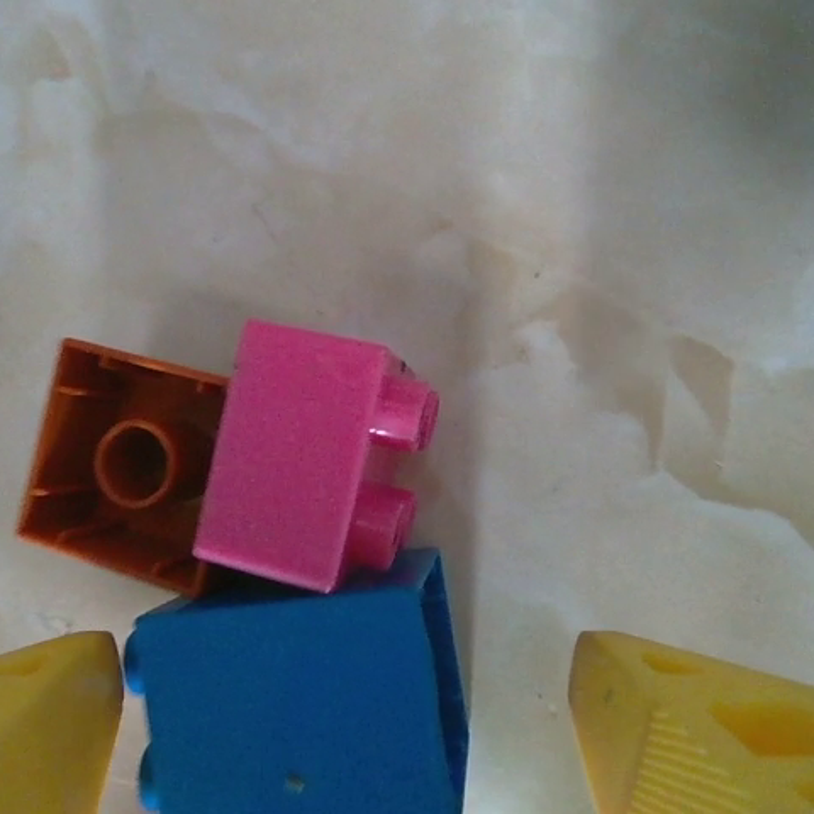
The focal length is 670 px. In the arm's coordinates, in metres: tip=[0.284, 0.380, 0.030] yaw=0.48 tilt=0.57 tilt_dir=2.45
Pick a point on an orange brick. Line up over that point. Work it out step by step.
Orange brick: pixel (124, 457)
Spot straight below the gripper: (347, 666)
Offset right in the picture ≈ -0.036 m
Offset up in the picture ≈ 0.029 m
Picture right, in the arm's axes = (cos(yaw), sin(yaw)) = (cos(0.48), sin(0.48)) = (0.887, 0.462)
Picture up, in the arm's axes = (-sin(yaw), cos(yaw)) = (-0.462, 0.887)
Move = offset right * picture right + offset up * picture up = -0.036 * (0.887, 0.462) + 0.029 * (-0.462, 0.887) = (-0.045, 0.009) m
New position = tip + move = (0.284, 0.380) + (-0.045, 0.009) = (0.239, 0.389) m
Length of the move = sqrt((-0.045)^2 + 0.009^2) = 0.046 m
Lined up before the move (within 0.02 m)? 0.046 >= 0.02, so no
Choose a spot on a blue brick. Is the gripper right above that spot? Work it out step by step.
Blue brick: pixel (299, 704)
Spot straight below the gripper: (347, 666)
Offset right in the picture ≈ -0.003 m
Offset up in the picture ≈ -0.002 m
Picture right, in the arm's axes = (cos(yaw), sin(yaw)) = (cos(0.48), sin(0.48)) = (0.887, 0.462)
Picture up, in the arm's axes = (-sin(yaw), cos(yaw)) = (-0.462, 0.887)
Move = offset right * picture right + offset up * picture up = -0.003 * (0.887, 0.462) + (-0.002) * (-0.462, 0.887) = (-0.002, -0.003) m
New position = tip + move = (0.284, 0.380) + (-0.002, -0.003) = (0.282, 0.377) m
Length of the move = sqrt((-0.002)^2 + (-0.003)^2) = 0.004 m
Lined up (within 0.02 m)? 0.004 < 0.02, so yes
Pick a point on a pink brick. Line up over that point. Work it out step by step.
Pink brick: pixel (309, 457)
Spot straight below the gripper: (347, 666)
Offset right in the picture ≈ -0.002 m
Offset up in the picture ≈ 0.029 m
Picture right, in the arm's axes = (cos(yaw), sin(yaw)) = (cos(0.48), sin(0.48)) = (0.887, 0.462)
Picture up, in the arm's axes = (-sin(yaw), cos(yaw)) = (-0.462, 0.887)
Move = offset right * picture right + offset up * picture up = -0.002 * (0.887, 0.462) + 0.029 * (-0.462, 0.887) = (-0.015, 0.025) m
New position = tip + move = (0.284, 0.380) + (-0.015, 0.025) = (0.269, 0.405) m
Length of the move = sqrt((-0.015)^2 + 0.025^2) = 0.029 m
Lined up before the move (within 0.02 m)? 0.029 >= 0.02, so no
